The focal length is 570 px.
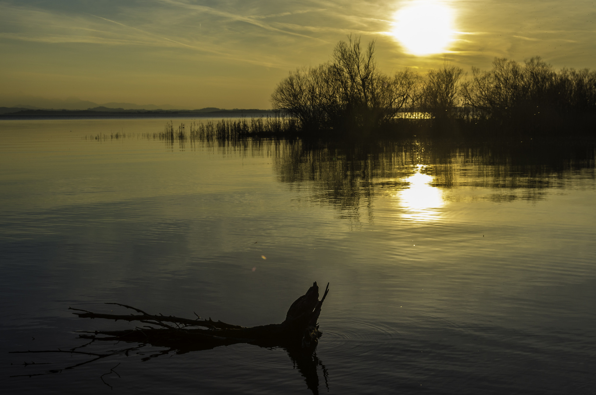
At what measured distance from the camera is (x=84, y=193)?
19995 mm

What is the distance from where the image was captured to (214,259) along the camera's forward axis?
10704 millimetres

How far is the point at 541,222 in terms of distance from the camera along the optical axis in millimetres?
13642

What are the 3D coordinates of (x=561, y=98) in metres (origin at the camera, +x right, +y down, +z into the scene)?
(33.61, -12.63, 71.92)

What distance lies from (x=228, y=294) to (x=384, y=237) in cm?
474

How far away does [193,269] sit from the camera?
395 inches

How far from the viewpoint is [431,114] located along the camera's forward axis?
219 feet

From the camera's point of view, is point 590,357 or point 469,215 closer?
point 590,357

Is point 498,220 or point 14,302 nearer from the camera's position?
point 14,302

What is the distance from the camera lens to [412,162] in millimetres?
32500

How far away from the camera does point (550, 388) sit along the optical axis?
18.1 ft

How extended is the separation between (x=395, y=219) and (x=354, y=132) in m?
49.1

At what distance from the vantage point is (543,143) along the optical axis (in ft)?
159

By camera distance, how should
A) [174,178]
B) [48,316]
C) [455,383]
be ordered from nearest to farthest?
[455,383], [48,316], [174,178]

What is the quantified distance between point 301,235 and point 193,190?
9.09 metres

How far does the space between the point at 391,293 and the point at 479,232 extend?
5073 mm

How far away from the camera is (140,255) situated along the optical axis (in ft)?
36.3

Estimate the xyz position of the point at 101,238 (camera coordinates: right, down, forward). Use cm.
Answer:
(-436, 91, 1263)

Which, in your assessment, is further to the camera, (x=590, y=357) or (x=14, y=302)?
(x=14, y=302)

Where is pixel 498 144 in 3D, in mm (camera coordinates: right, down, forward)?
(17073, -4536, 48164)

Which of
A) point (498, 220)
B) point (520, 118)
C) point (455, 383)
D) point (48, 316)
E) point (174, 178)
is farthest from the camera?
point (520, 118)

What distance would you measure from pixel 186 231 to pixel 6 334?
6.35m

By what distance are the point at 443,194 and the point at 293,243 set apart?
863 centimetres
